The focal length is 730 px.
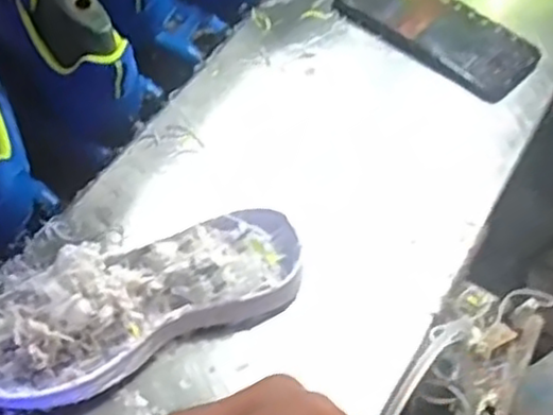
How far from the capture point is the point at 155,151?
0.53 metres

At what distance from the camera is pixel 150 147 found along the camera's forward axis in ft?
1.73

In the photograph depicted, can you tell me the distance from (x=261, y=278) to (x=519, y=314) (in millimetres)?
198

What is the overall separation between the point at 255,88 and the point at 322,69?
55 millimetres

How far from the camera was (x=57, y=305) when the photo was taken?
39.5 cm

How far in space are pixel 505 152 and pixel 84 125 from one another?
31.9 centimetres

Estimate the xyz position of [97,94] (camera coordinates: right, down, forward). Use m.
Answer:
(-0.140, -0.088, 0.564)

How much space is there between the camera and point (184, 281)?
43.0 cm

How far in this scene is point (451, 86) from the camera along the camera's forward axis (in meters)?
0.62

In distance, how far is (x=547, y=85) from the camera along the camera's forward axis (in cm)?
62.8

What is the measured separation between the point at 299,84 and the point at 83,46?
6.75 inches

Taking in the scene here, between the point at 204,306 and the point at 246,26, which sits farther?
the point at 246,26

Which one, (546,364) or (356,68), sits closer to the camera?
(546,364)

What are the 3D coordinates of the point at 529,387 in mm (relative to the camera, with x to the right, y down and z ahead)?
(169, 124, 524)

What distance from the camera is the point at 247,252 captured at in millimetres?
455

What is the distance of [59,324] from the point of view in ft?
1.30

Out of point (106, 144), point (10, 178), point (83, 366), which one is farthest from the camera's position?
point (106, 144)

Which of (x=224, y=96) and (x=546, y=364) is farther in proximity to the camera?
(x=224, y=96)

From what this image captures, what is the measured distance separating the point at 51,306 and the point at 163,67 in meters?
0.33

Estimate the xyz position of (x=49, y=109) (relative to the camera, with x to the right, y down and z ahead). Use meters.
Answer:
(-0.175, -0.076, 0.555)

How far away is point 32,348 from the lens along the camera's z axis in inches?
14.92

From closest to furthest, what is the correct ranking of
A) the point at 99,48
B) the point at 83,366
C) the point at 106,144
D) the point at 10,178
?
the point at 83,366, the point at 10,178, the point at 99,48, the point at 106,144

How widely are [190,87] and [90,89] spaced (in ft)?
0.25
